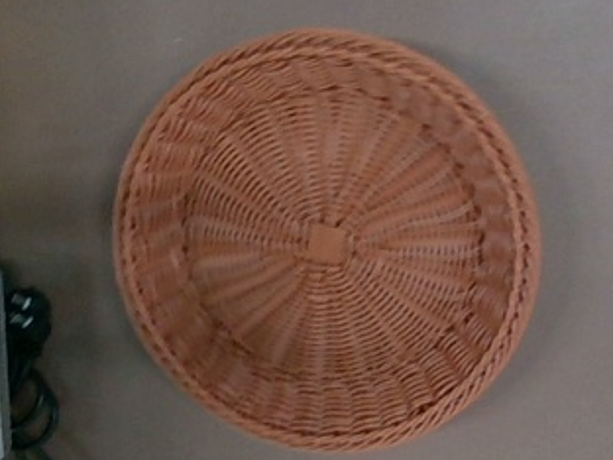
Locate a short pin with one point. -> no short pin in view
depth of the spot at (146, 286)
Give it in cm. -> about 55.4 cm
Has the basket at pixel (327, 240) got more than 73 cm of space between it and the camera? -> no
